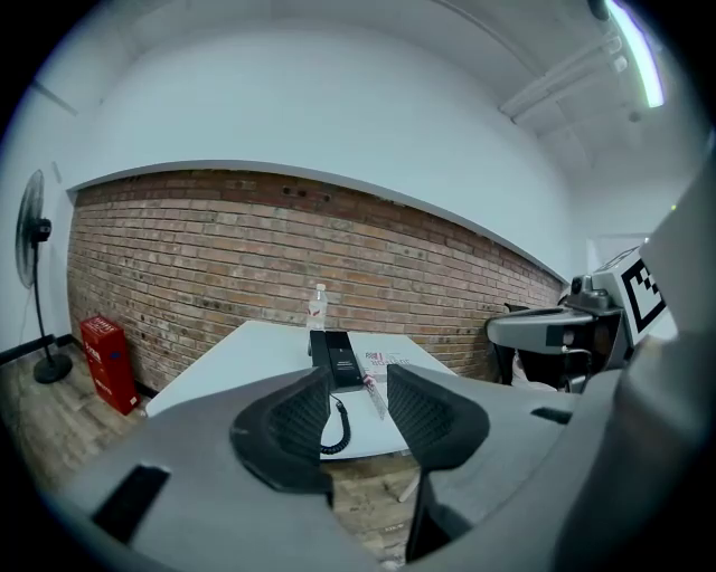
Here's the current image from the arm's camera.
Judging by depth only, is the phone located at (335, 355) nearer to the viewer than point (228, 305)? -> Yes
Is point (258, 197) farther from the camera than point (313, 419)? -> Yes
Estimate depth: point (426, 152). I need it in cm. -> 69.1 centimeters
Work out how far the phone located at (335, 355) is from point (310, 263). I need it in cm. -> 47.1 centimeters
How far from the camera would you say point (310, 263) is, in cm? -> 76.6 centimeters
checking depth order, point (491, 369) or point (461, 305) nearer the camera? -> Point (461, 305)
